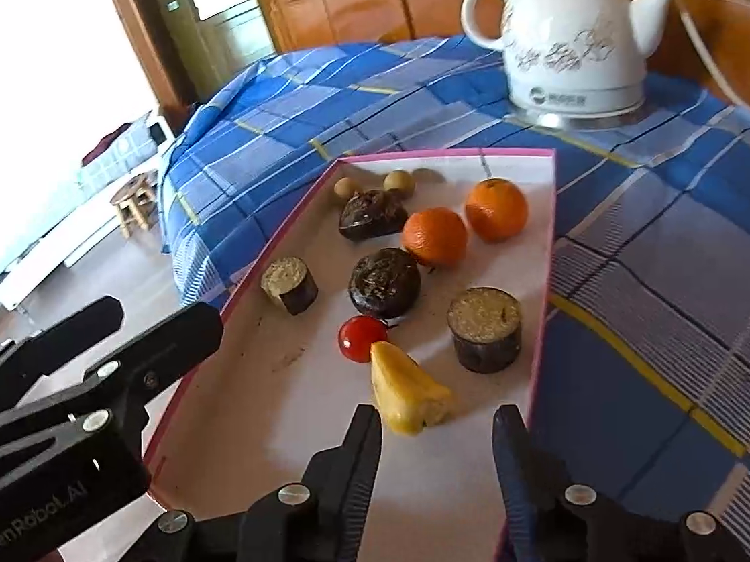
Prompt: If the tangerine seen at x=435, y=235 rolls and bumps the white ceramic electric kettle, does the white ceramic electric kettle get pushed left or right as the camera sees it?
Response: right

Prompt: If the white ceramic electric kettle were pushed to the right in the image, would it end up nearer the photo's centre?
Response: no

